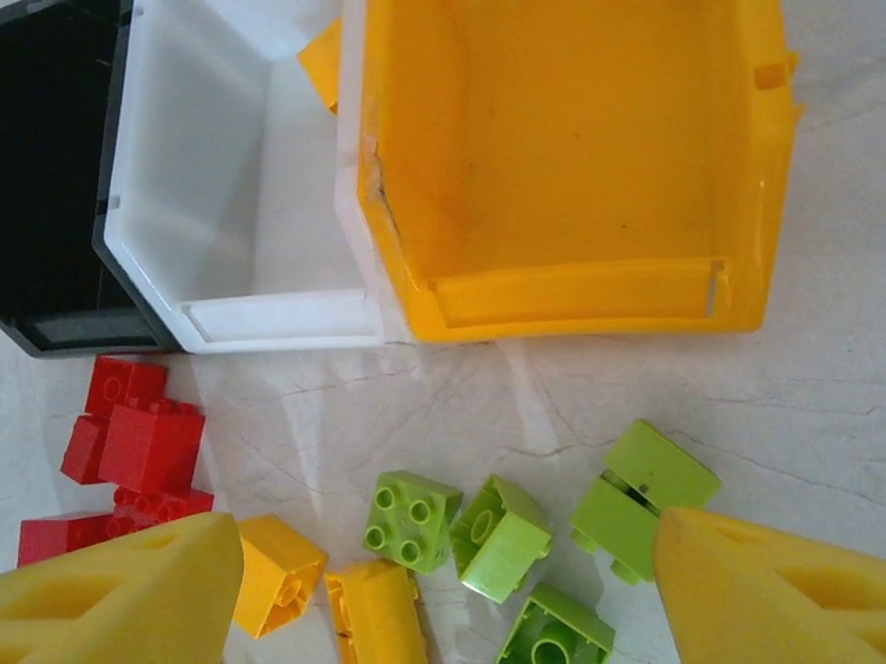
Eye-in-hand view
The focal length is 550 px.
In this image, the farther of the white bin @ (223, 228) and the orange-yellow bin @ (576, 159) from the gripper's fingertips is the white bin.
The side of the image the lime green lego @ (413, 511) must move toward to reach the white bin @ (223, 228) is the left.
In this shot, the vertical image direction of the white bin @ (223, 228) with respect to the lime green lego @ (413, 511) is up.
